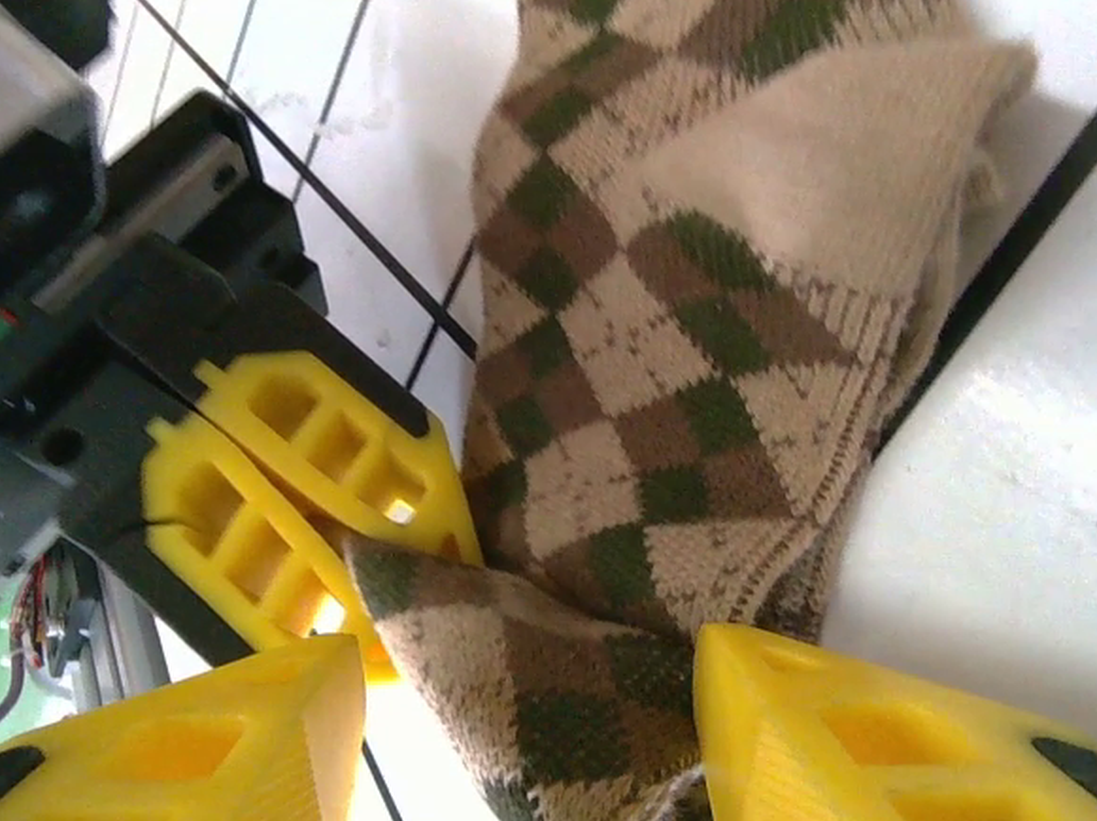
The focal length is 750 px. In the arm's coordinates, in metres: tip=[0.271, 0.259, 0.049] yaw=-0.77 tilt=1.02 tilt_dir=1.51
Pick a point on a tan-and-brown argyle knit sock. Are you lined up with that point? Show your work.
Tan-and-brown argyle knit sock: at (729, 159)
Spot straight below the gripper: (564, 665)
Offset right in the picture ≈ 0.021 m
Offset up in the picture ≈ 0.072 m
Picture right, in the arm's axes = (cos(yaw), sin(yaw)) = (cos(-0.77), sin(-0.77)) = (0.718, -0.696)
Picture up, in the arm's axes = (-sin(yaw), cos(yaw)) = (0.696, 0.718)
Move = offset right × picture right + offset up × picture up = 0.021 × (0.718, -0.696) + 0.072 × (0.696, 0.718) = (0.065, 0.037) m
New position = tip + move = (0.271, 0.259) + (0.065, 0.037) = (0.336, 0.296) m
Distance to move = √(0.065² + 0.037²) = 0.075 m
Lined up (within 0.02 m)? 0.075 ≥ 0.02, so no
